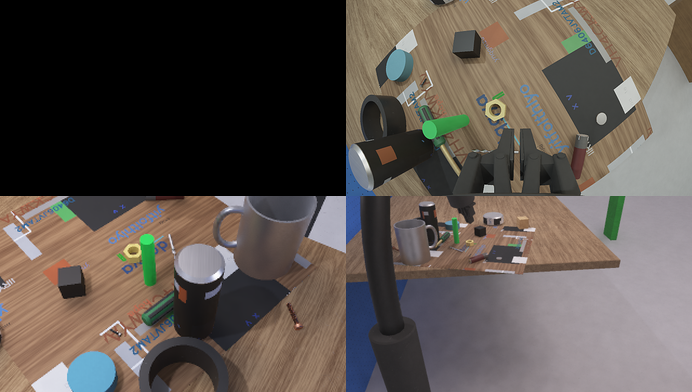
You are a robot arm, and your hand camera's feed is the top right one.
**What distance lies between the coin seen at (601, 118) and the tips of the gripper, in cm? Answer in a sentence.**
Measured from the fingertips, the coin seen at (601, 118) is 15.2 cm away.

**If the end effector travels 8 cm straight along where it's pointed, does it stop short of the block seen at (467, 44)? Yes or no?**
yes

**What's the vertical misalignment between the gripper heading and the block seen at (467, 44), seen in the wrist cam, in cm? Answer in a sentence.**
To line the gripper up with the block seen at (467, 44) in its own frame, it must move 7.3 cm up.

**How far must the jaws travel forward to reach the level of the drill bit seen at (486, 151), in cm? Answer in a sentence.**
The approach-axis offset between the TCP and the drill bit seen at (486, 151) is 7.2 cm.

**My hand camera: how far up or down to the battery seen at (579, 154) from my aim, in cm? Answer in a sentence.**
For the arm to point straight at the battery seen at (579, 154), its up/down shift in the gripper's own frame is 6.7 cm down.

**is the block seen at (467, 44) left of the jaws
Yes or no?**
yes

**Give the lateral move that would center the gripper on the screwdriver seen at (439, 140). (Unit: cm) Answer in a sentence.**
Relative to the jaws, the side-to-side position of the screwdriver seen at (439, 140) is 11.4 cm left.

